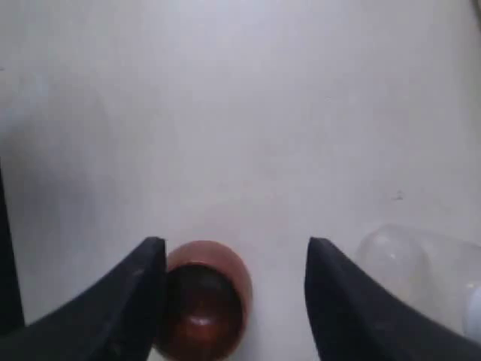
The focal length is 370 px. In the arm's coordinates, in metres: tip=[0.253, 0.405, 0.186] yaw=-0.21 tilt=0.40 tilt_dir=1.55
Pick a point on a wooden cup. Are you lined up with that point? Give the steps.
Wooden cup: at (207, 301)
Spot straight below the gripper: (252, 211)
Error right in the image ≈ -0.035 m
Error up in the image ≈ -0.072 m
Image right, in the arm's axes = (cos(yaw), sin(yaw)) = (cos(-0.21), sin(-0.21)) = (0.978, -0.208)
Image up, in the arm's axes = (-sin(yaw), cos(yaw)) = (0.208, 0.978)
Move = error right * image right + error up * image up = -0.035 * (0.978, -0.208) + (-0.072) * (0.208, 0.978) = (-0.049, -0.063) m
Target = tip + move = (0.253, 0.405) + (-0.049, -0.063) = (0.204, 0.342) m
Length of the move = sqrt((-0.049)^2 + (-0.063)^2) = 0.080 m
Lined up (within 0.02 m)? 0.080 >= 0.02, so no
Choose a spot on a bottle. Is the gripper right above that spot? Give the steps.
Bottle: at (409, 263)
Spot straight below the gripper: (252, 211)
Error right in the image ≈ 0.129 m
Error up in the image ≈ -0.039 m
Image right, in the arm's axes = (cos(yaw), sin(yaw)) = (cos(-0.21), sin(-0.21)) = (0.978, -0.208)
Image up, in the arm's axes = (-sin(yaw), cos(yaw)) = (0.208, 0.978)
Move = error right * image right + error up * image up = 0.129 * (0.978, -0.208) + (-0.039) * (0.208, 0.978) = (0.118, -0.065) m
Target = tip + move = (0.253, 0.405) + (0.118, -0.065) = (0.371, 0.340) m
Length of the move = sqrt(0.118^2 + (-0.065)^2) = 0.135 m
Lined up (within 0.02 m)? 0.135 >= 0.02, so no
